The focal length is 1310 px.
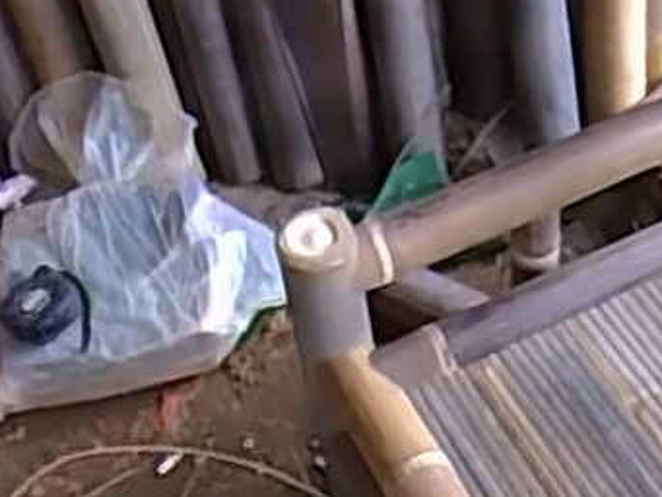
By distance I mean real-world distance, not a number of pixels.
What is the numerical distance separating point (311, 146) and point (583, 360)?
2.011 feet

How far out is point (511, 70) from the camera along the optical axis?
1765 mm

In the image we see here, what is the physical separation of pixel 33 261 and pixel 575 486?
748mm

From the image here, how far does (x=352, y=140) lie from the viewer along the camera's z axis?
171.3 cm

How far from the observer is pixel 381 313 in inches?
62.70

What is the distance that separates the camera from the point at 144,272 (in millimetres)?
1569

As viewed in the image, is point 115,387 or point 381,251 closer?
point 381,251

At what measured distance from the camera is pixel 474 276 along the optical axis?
1704 mm

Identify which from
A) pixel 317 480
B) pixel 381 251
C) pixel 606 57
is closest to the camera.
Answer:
pixel 381 251

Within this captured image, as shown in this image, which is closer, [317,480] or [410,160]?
[317,480]

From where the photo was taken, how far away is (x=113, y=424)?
1578 mm

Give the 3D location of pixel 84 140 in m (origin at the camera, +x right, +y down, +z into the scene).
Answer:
(-0.319, -0.140, 1.710)

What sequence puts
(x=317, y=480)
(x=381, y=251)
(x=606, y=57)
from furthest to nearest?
(x=606, y=57) → (x=317, y=480) → (x=381, y=251)

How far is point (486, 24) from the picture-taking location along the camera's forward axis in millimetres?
1744

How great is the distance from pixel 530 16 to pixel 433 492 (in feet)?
2.407

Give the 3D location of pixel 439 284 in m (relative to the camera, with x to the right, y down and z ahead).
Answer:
(0.134, 0.044, 1.603)

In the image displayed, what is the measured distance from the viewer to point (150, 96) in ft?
5.465

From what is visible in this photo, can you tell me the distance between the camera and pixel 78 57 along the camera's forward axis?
1668 mm

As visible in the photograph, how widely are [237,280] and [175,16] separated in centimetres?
33.5

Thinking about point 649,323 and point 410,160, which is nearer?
point 649,323

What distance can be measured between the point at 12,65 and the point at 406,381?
0.760 m

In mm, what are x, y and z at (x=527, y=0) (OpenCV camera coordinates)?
(252, -318, 1656)

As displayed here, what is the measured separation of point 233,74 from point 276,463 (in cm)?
48.7
